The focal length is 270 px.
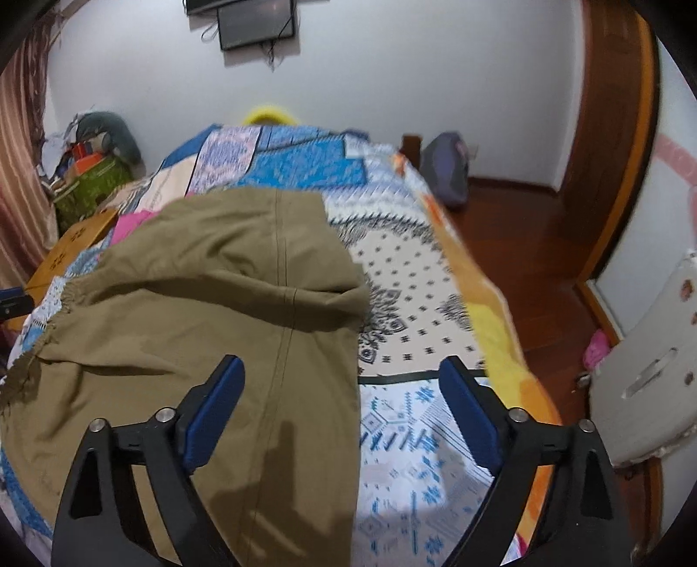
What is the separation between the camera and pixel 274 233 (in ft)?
0.82

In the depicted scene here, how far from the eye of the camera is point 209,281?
210 millimetres

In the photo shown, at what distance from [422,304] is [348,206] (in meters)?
0.19

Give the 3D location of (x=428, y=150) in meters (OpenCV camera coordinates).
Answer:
(0.521, -0.822, 1.374)

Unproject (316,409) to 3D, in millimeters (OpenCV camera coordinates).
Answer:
(-16, 80, 166)

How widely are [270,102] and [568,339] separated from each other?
1879mm

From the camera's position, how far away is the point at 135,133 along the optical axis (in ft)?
3.76

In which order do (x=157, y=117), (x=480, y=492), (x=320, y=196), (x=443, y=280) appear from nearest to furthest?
(x=480, y=492) → (x=443, y=280) → (x=320, y=196) → (x=157, y=117)

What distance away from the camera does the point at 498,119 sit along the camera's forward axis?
1.29m

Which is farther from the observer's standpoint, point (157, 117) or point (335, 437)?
point (157, 117)

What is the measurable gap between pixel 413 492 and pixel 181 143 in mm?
1877

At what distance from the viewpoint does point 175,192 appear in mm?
564

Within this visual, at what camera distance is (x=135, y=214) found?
1.697ft

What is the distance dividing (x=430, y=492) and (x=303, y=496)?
8.3 centimetres

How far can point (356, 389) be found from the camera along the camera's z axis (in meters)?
0.18

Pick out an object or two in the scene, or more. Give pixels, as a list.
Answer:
- white chair (654, 362)

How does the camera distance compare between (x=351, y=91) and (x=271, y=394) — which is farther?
(x=351, y=91)

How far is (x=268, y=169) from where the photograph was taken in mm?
491
